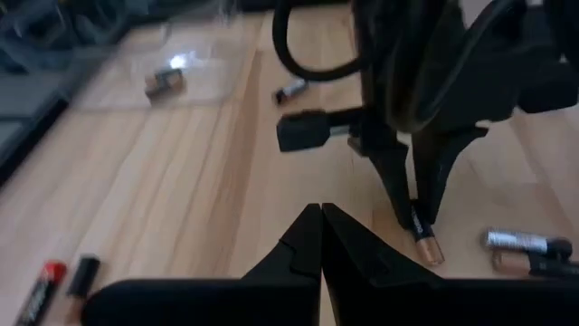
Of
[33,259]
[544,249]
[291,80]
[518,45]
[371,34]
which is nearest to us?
[518,45]

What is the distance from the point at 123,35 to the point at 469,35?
0.551 metres

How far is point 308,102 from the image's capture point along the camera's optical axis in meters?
0.332

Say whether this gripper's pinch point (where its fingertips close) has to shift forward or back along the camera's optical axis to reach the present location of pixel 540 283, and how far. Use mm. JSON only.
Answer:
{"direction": "back", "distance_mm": 75}

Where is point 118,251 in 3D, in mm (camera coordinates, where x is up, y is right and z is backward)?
(-72, -147, -246)

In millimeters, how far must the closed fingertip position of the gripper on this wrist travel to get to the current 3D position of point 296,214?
138

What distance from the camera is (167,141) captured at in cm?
32.3

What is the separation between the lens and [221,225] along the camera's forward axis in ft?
0.813

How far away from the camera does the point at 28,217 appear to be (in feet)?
0.926

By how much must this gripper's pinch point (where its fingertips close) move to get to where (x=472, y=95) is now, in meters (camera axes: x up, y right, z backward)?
(0.051, 0.073, -0.024)

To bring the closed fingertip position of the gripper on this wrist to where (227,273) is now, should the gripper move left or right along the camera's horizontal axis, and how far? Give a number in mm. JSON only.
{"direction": "left", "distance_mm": 59}

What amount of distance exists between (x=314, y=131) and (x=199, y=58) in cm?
31.7

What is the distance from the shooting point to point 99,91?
15.90 inches

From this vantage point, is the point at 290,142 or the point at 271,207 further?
the point at 271,207

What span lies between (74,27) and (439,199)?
51.5 centimetres

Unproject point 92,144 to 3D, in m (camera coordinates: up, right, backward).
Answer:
(0.025, -0.232, -0.338)

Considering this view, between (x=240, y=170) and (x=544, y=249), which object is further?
(x=240, y=170)

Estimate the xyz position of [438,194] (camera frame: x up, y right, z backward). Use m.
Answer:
(-0.020, 0.101, -0.201)

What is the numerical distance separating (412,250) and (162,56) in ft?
1.412

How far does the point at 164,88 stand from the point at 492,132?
366 millimetres

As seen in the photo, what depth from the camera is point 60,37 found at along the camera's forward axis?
387 mm

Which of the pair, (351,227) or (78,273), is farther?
(78,273)

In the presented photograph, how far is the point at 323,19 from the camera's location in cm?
44.7

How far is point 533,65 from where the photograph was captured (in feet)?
0.414

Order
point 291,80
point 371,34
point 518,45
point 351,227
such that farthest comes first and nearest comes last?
point 291,80
point 371,34
point 518,45
point 351,227

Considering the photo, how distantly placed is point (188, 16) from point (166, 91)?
0.225 meters

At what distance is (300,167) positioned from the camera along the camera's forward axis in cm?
27.5
